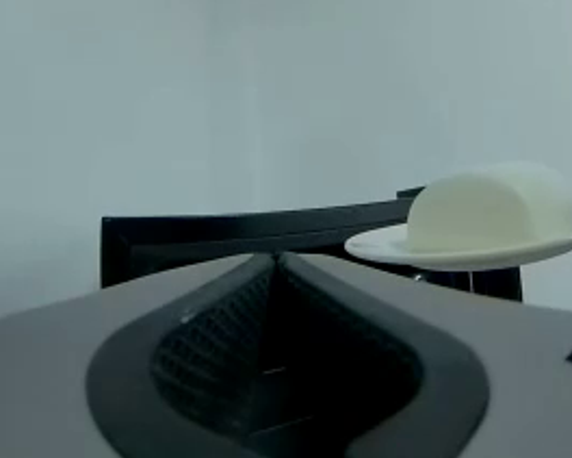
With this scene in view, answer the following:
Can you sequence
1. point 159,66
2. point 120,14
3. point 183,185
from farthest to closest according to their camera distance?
point 183,185
point 159,66
point 120,14

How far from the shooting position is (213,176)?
3.618 ft

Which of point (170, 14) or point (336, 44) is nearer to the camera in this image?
point (170, 14)

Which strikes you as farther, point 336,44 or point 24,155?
point 336,44

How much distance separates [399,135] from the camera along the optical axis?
3.227 feet

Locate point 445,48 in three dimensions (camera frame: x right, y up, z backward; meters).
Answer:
(0.539, 0.548, -0.896)

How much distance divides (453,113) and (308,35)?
578 mm

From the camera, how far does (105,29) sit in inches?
22.90

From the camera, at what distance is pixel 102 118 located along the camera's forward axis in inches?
25.03

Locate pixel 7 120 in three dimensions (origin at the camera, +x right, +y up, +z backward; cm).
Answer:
(-47.8, 14.2, -43.8)

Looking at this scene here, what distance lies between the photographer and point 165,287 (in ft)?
0.300

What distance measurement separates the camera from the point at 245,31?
3.448 feet

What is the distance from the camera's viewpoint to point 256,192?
3.747 ft

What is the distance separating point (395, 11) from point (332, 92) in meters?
0.371

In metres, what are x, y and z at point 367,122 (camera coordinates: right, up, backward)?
(0.269, 0.331, -1.010)

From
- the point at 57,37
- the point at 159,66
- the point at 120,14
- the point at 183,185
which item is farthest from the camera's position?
the point at 183,185

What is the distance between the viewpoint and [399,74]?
3.137 ft

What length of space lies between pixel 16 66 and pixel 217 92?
2.366ft

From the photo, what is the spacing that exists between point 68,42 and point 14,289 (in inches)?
19.00

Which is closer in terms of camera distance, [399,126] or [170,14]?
[170,14]

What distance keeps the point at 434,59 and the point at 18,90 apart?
112.8cm

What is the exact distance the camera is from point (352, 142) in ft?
3.389

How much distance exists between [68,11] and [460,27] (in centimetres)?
114.6
